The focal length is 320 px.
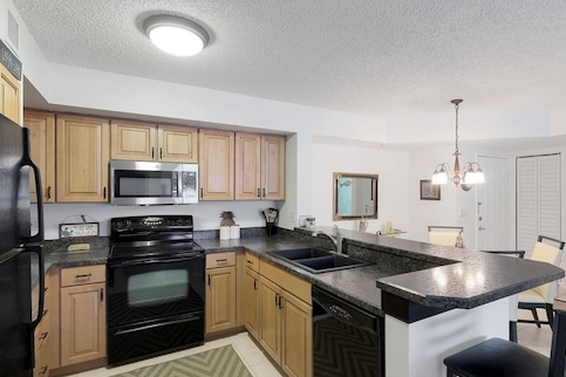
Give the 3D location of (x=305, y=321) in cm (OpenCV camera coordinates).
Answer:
(15, 87, 206)

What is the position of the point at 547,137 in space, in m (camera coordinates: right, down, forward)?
(3.30, -0.63, 3.73)

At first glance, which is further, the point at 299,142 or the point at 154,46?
the point at 299,142

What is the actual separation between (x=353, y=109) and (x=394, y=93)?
28.0 inches

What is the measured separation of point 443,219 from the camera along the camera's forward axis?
15.1ft

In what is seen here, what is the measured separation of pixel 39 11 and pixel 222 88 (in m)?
1.47

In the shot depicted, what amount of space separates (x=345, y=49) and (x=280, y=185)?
1.83 m

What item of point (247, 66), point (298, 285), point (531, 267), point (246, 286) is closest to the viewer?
point (531, 267)

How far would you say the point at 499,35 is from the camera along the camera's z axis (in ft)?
6.59

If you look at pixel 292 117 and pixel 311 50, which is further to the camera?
pixel 292 117

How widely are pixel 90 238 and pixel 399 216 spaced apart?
4.12 m

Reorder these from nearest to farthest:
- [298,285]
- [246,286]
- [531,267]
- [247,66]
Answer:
[531,267], [298,285], [247,66], [246,286]

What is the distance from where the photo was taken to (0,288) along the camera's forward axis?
44.4 inches

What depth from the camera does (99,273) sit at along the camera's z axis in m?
2.69

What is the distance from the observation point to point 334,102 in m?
3.60

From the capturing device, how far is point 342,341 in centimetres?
166

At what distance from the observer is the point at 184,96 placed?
3.15 m

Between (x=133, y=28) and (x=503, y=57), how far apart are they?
103 inches

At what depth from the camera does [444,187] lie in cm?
460

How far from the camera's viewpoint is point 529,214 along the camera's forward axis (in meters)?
4.81

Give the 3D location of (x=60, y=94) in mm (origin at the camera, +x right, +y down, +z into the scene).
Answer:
(-1740, -740, 2724)

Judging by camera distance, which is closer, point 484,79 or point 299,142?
point 484,79

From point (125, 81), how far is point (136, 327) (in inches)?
82.3
